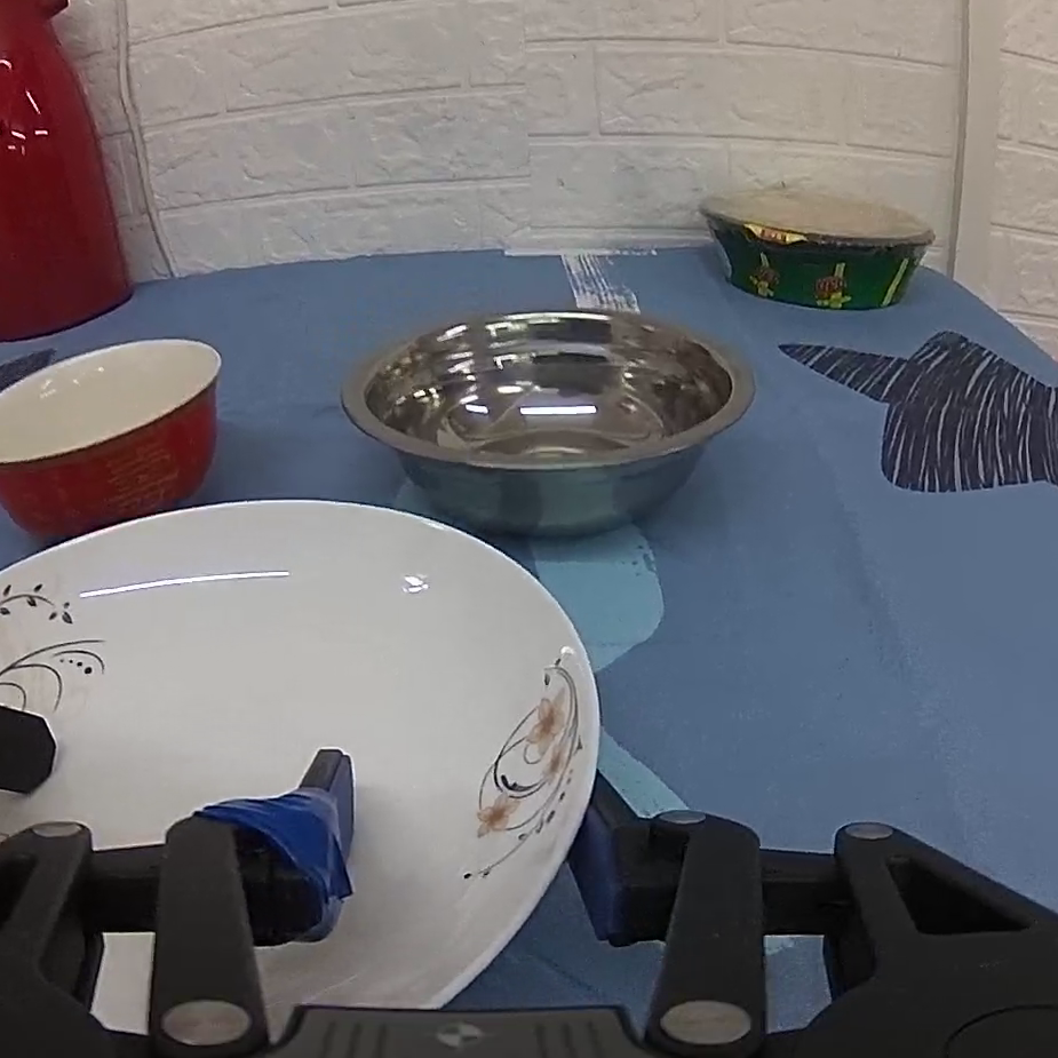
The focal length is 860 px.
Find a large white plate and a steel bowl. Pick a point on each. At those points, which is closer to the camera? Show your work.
Large white plate: pixel (190, 654), depth ≈ 18.9 cm
Steel bowl: pixel (526, 422), depth ≈ 33.6 cm
Depths: 18.9 < 33.6
Closer to the camera: large white plate
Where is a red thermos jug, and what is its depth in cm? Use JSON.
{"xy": [18, 159], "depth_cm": 52.8}
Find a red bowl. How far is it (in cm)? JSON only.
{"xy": [113, 402], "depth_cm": 34.7}
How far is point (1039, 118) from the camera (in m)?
0.502
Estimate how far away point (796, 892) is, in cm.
8.3
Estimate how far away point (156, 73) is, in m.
0.579
